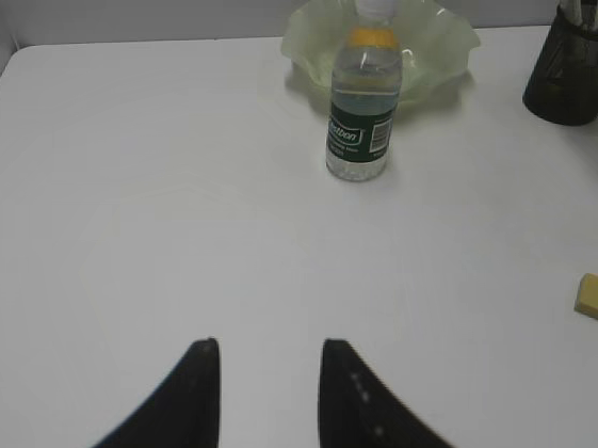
If you index the photo as a matrix with rows counted from the top, does the bottle @ (367, 69) sit in an earlier row than the yellow eraser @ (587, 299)?
(A) no
(B) yes
Answer: B
Coming at the yellow eraser from the side nearest the gripper: is that from the left or right in the image?
(A) left
(B) right
Answer: A
To make the yellow eraser's bounding box enclose the bottle @ (367, 69) as well, do you extend it on the left or right side?
(A) right
(B) left
Answer: B
